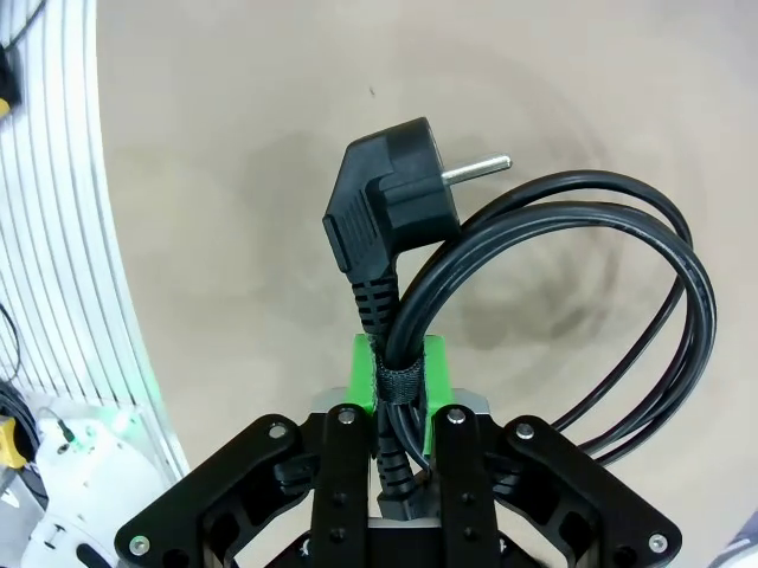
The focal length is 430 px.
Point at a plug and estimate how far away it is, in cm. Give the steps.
Location: (391, 207)
Opposite edges: (339, 172), (434, 242)
Size in the image = √((434 - 339)² + (242 - 172)²) = 118 px
Actual size ≈ 3.4 cm
Distance = focal length · actual size / size in the image = 430 · 3.4 / 118 = 12.4 cm
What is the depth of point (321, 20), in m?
0.15
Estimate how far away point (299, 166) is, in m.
0.18
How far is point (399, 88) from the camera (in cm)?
16.7
